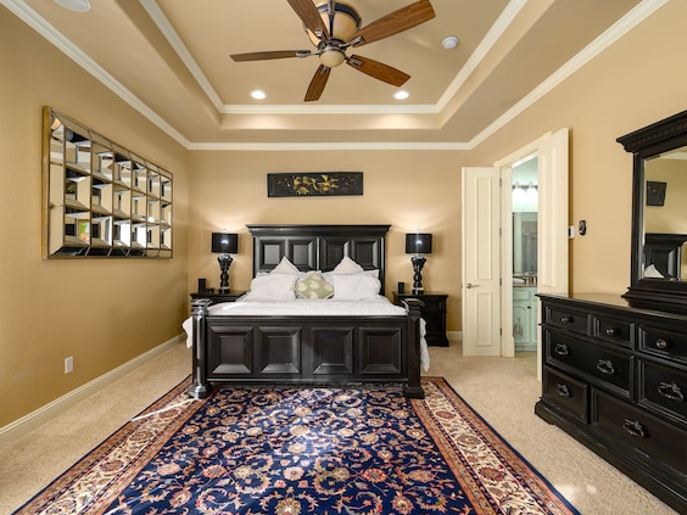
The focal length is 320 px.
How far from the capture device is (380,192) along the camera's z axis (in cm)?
509

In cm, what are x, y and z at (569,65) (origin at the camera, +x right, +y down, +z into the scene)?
(203, -173, 296)

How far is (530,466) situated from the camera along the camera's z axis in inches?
79.1

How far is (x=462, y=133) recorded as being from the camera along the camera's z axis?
4673 mm

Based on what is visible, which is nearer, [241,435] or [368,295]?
[241,435]

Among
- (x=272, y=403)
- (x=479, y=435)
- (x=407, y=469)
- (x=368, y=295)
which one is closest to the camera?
(x=407, y=469)

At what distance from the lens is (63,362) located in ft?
8.65

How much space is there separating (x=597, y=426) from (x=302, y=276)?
331 centimetres

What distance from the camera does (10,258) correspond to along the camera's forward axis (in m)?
2.18

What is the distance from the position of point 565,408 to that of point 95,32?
15.0 ft

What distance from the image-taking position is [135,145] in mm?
3608

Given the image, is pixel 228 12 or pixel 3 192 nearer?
pixel 3 192

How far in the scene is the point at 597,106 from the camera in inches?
108

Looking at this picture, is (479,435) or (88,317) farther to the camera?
(88,317)

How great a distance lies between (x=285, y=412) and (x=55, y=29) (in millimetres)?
3552

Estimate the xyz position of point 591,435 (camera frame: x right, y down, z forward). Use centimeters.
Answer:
(161, 115, 215)

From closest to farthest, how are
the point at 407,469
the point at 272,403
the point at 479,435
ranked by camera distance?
the point at 407,469 < the point at 479,435 < the point at 272,403

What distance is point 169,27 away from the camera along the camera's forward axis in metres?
2.82

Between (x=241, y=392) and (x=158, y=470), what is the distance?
1.15 m

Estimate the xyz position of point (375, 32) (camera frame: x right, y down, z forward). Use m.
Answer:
(0.23, -1.64, 2.35)

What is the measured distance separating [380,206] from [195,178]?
2959 millimetres

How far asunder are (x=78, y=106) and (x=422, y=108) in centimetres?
387

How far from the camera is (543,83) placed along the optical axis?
130 inches
